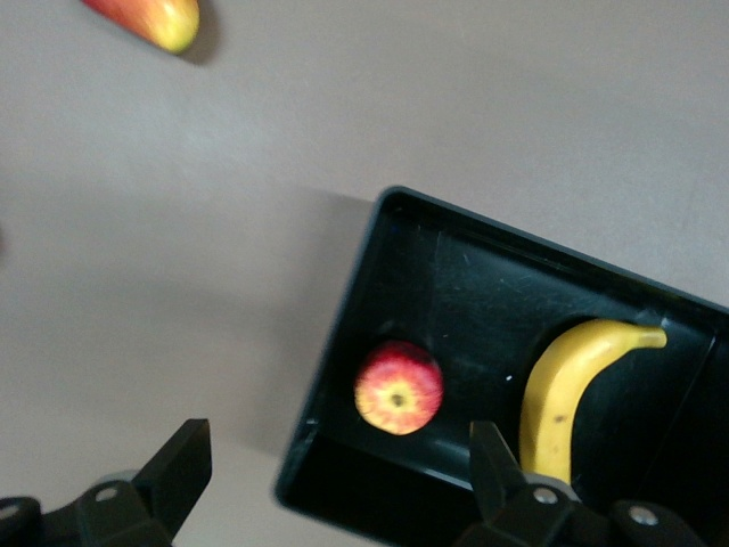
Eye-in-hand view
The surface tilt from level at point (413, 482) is 84 degrees.
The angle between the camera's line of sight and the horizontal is 82 degrees.
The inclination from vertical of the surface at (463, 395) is 90 degrees.
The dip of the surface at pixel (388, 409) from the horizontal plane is 4 degrees.
